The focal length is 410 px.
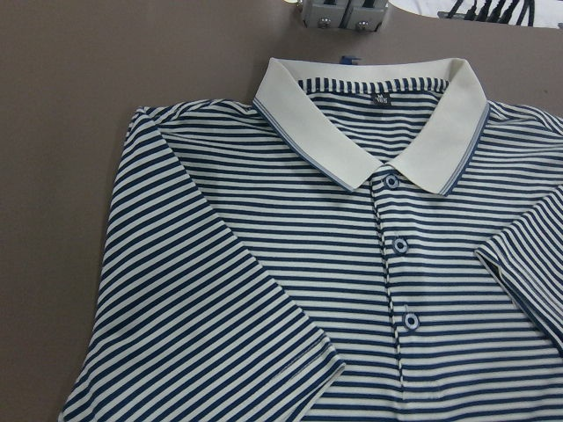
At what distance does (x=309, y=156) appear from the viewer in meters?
0.29

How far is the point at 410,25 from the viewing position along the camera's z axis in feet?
1.21

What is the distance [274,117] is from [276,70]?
3.7cm

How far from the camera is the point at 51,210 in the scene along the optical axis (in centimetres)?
25.8

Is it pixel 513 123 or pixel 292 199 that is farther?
pixel 513 123

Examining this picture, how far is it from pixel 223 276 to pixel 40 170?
5.52 inches

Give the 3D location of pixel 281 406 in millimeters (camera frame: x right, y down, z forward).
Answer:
(0, 110, 232)

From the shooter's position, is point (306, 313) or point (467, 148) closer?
point (306, 313)

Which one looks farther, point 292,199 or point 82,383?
point 292,199

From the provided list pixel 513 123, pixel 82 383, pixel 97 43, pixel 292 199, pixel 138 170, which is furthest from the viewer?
pixel 513 123

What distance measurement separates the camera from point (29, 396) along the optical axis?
21.9 cm

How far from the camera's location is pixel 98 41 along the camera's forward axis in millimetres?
312

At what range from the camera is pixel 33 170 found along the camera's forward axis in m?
0.27

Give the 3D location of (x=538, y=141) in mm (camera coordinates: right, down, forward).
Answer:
(215, -60, 342)

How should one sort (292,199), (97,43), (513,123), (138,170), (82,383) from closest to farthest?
(82,383) < (138,170) < (292,199) < (97,43) < (513,123)

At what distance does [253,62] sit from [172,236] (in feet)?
0.53

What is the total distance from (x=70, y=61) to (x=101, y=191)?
109 millimetres

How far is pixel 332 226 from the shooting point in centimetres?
28.3

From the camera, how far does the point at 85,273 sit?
0.812ft

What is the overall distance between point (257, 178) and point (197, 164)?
0.139ft

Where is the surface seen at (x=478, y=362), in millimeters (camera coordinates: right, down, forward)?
(127, 96, 263)

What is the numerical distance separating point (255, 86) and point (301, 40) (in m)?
0.06

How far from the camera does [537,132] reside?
34.4cm
